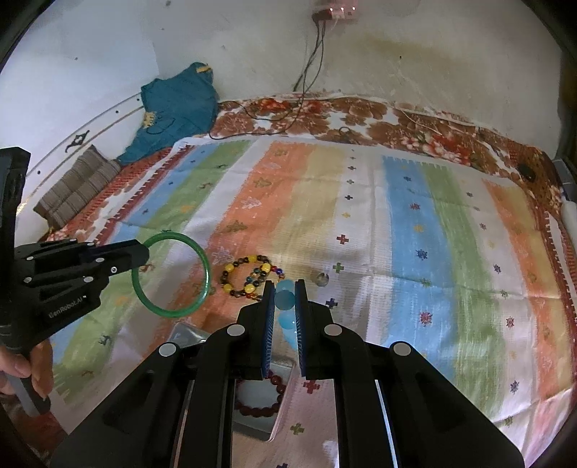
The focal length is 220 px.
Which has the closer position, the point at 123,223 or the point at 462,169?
the point at 123,223

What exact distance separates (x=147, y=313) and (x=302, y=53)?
3.197ft

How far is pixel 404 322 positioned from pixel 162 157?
0.852 meters

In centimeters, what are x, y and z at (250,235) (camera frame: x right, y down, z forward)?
(-6.5, -0.1, 38.6)

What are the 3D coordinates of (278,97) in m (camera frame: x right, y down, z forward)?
(-0.043, -0.599, 0.825)

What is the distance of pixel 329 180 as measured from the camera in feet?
1.560

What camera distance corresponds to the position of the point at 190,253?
367 mm

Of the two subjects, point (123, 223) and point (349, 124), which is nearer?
point (123, 223)

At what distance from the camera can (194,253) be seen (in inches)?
14.43

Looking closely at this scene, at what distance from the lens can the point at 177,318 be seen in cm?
27.9

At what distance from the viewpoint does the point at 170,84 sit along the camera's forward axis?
803mm

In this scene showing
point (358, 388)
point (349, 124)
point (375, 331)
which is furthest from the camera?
point (349, 124)

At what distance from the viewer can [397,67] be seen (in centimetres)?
57.8

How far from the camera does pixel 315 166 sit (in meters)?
0.519

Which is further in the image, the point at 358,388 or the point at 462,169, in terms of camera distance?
the point at 462,169

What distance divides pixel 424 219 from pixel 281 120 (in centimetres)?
59.4

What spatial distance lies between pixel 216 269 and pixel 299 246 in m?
0.141

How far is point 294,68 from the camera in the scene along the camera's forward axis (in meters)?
0.727

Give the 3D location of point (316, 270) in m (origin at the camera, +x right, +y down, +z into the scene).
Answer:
(0.041, 0.051, 0.325)

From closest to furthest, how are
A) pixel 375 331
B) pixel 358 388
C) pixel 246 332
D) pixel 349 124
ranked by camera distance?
1. pixel 358 388
2. pixel 246 332
3. pixel 375 331
4. pixel 349 124

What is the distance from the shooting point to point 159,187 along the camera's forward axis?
536mm

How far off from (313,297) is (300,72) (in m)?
0.878

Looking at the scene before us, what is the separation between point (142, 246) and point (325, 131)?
0.653m
